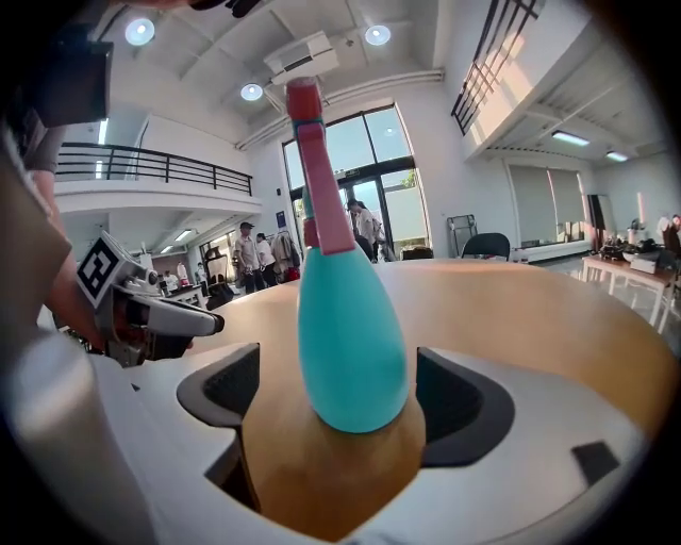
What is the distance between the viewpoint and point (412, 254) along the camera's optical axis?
3.074m

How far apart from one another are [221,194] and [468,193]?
5.181 metres

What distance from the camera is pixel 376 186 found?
3.310 meters

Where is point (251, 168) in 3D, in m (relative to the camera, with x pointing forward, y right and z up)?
(3.804, -2.500, 2.922)

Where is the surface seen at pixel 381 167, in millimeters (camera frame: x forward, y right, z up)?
(3140, 932, 2287)

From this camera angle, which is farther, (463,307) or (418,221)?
(418,221)

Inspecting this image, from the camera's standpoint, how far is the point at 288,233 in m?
3.769

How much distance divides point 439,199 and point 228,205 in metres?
4.573

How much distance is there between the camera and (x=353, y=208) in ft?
7.137

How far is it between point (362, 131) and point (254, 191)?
320.1 centimetres

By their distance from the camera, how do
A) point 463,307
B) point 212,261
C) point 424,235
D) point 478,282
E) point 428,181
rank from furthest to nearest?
point 424,235 > point 428,181 > point 212,261 > point 478,282 > point 463,307

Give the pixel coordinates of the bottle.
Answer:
(350,342)

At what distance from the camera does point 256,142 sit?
3.402m

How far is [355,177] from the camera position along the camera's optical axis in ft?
11.004

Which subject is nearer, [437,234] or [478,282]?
[478,282]

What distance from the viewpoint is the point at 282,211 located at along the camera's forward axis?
378.4cm

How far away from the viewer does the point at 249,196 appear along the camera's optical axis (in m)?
3.871

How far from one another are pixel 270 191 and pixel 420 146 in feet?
12.144
